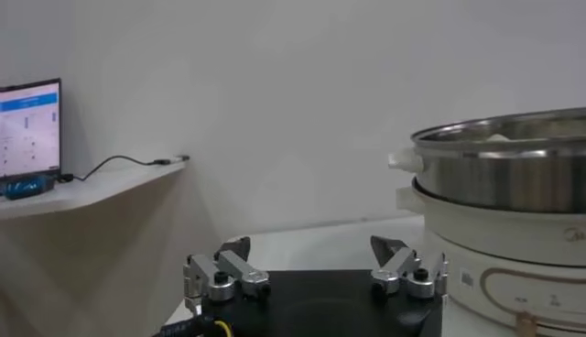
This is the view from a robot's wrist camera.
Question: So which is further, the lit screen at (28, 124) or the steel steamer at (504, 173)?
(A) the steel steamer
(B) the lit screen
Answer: B

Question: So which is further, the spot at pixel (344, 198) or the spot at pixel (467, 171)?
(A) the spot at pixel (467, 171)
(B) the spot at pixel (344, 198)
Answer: B

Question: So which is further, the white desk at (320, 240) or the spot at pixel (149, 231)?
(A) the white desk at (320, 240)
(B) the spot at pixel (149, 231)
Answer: B

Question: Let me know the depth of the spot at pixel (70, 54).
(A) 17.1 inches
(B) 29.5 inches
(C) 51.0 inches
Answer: B

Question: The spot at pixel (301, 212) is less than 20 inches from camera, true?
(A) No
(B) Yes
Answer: A

